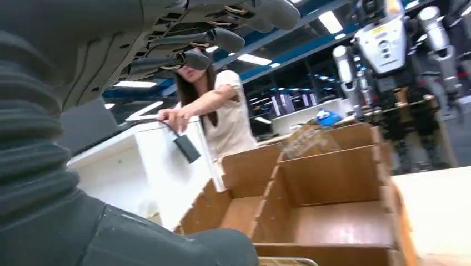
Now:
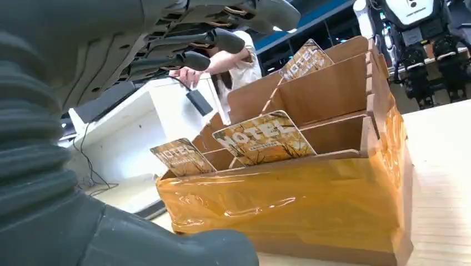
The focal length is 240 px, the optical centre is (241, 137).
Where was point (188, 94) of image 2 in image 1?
[176, 140]
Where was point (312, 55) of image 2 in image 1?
[315, 134]
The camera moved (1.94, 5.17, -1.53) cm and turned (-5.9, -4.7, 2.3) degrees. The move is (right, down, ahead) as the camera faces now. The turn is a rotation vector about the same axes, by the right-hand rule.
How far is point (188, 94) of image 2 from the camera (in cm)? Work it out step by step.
Same point in image 1: (176, 140)
Lens distortion: small
Without the rotation = (176, 140) rotated by (5.9, 4.7, -2.3) degrees = (196, 118)
Shift in y = 118 - 94 = 24 px
Pixels from centre = 118 - 137 = -19 px
Depth = (focal length * move down - pixels from centre * move ahead) / shift = (240 * 5.17 - (-19) * (-1.53)) / 24 = (1240.8 - 29.07) / 24 = 1211.73 / 24 = 50.5 cm
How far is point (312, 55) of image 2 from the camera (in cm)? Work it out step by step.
Same point in image 1: (315, 134)
Lens distortion: small
Without the rotation = (315, 134) rotated by (5.9, 4.7, -2.3) degrees = (337, 105)
Shift in y = 105 - 55 = 50 px
Pixels from centre = 105 - 137 = -32 px
Depth = (focal length * move down - pixels from centre * move ahead) / shift = (240 * 5.17 - (-32) * (-1.53)) / 50 = (1240.8 - 48.96) / 50 = 1191.84 / 50 = 23.8 cm
